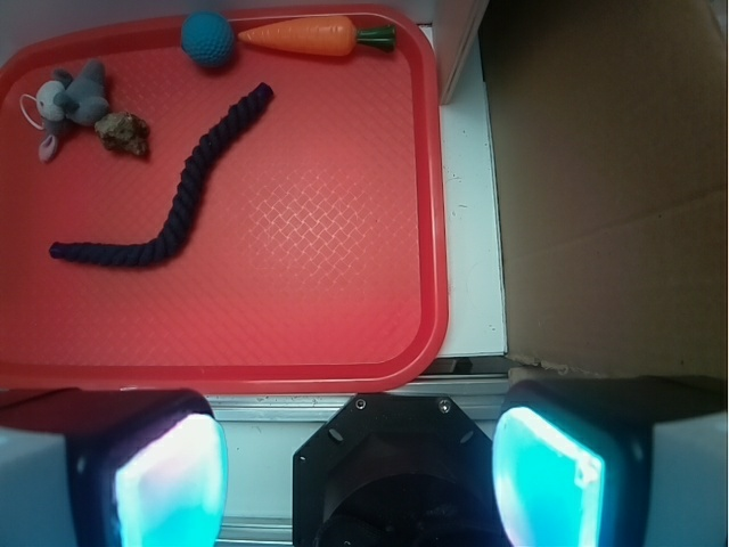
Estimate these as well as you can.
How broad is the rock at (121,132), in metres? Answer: 0.038 metres.
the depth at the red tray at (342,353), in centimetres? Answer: 28.1 centimetres.
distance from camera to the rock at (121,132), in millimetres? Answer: 276 millimetres.
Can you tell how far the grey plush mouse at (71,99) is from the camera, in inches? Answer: 10.9 inches.
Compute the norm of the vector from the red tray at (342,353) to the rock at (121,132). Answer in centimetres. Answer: 23.8 centimetres.
